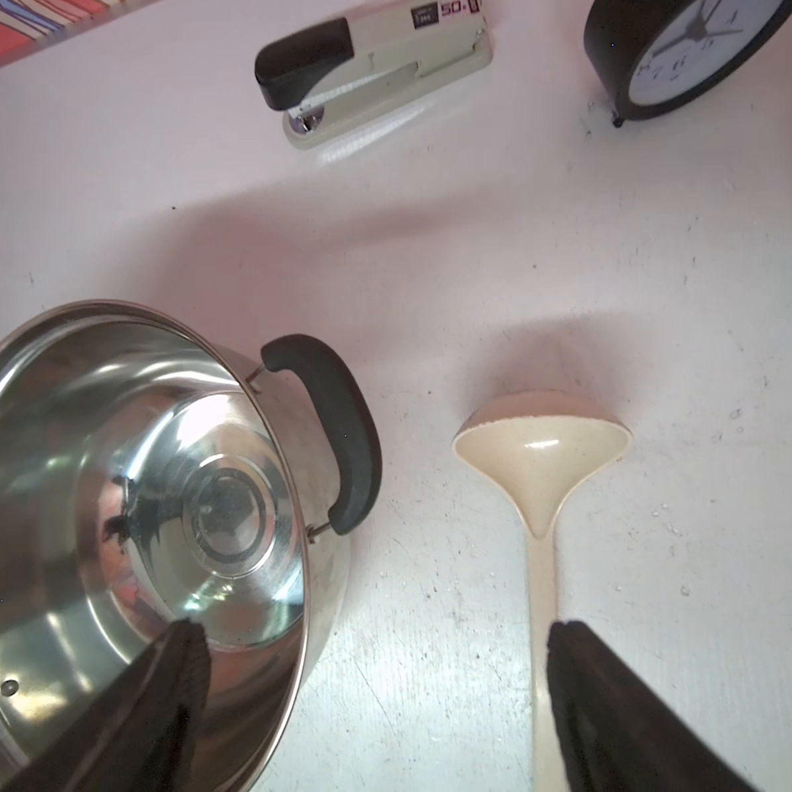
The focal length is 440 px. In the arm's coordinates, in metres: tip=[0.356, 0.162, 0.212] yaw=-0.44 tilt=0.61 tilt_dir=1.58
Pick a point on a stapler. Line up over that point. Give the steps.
Stapler: at (352, 67)
Where the gripper would land: (478, 505)
Gap right in the picture ≈ -0.072 m
Gap up in the picture ≈ 0.259 m
Picture right, in the arm's axes = (cos(yaw), sin(yaw)) = (cos(-0.44), sin(-0.44)) = (0.905, -0.426)
Picture up, in the arm's axes = (-sin(yaw), cos(yaw)) = (0.426, 0.905)
Move = gap right × picture right + gap up × picture up = -0.072 × (0.905, -0.426) + 0.259 × (0.426, 0.905) = (0.045, 0.265) m
New position = tip + move = (0.356, 0.162) + (0.045, 0.265) = (0.401, 0.427) m
Distance to move = √(0.045² + 0.265²) = 0.269 m
Lined up before the move (within 0.02 m)? 0.269 ≥ 0.02, so no
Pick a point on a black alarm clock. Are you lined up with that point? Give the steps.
Black alarm clock: at (664, 47)
Where the gripper would land: (478, 505)
Gap right in the picture ≈ 0.096 m
Gap up in the picture ≈ 0.220 m
Picture right, in the arm's axes = (cos(yaw), sin(yaw)) = (cos(-0.44), sin(-0.44)) = (0.905, -0.426)
Picture up, in the arm's axes = (-sin(yaw), cos(yaw)) = (0.426, 0.905)
Move = gap right × picture right + gap up × picture up = 0.096 × (0.905, -0.426) + 0.220 × (0.426, 0.905) = (0.181, 0.158) m
New position = tip + move = (0.356, 0.162) + (0.181, 0.158) = (0.537, 0.320) m
Distance to move = √(0.181² + 0.158²) = 0.240 m
Lined up (within 0.02 m)? 0.240 ≥ 0.02, so no
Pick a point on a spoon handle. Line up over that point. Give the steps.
Spoon handle: at (541, 556)
Where the gripper would land: (478, 505)
Gap right in the picture ≈ 0.039 m
Gap up in the picture ≈ -0.026 m
Picture right, in the arm's axes = (cos(yaw), sin(yaw)) = (cos(-0.44), sin(-0.44)) = (0.905, -0.426)
Picture up, in the arm's axes = (-sin(yaw), cos(yaw)) = (0.426, 0.905)
Move = gap right × picture right + gap up × picture up = 0.039 × (0.905, -0.426) + (-0.026) × (0.426, 0.905) = (0.024, -0.040) m
New position = tip + move = (0.356, 0.162) + (0.024, -0.040) = (0.380, 0.122) m
Distance to move = √(0.024² + (-0.040)²) = 0.047 m
Lined up before the move (within 0.02 m)? 0.047 ≥ 0.02, so no
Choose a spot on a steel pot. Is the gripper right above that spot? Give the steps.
Steel pot: at (145, 490)
Where the gripper would land: (478, 505)
Gap right in the picture ≈ -0.268 m
Gap up in the picture ≈ -0.003 m
Picture right, in the arm's axes = (cos(yaw), sin(yaw)) = (cos(-0.44), sin(-0.44)) = (0.905, -0.426)
Picture up, in the arm's axes = (-sin(yaw), cos(yaw)) = (0.426, 0.905)
Move = gap right × picture right + gap up × picture up = -0.268 × (0.905, -0.426) + (-0.003) × (0.426, 0.905) = (-0.244, 0.111) m
New position = tip + move = (0.356, 0.162) + (-0.244, 0.111) = (0.112, 0.273) m
Distance to move = √((-0.244)² + 0.111²) = 0.268 m
Lined up (within 0.02 m)? 0.268 ≥ 0.02, so no
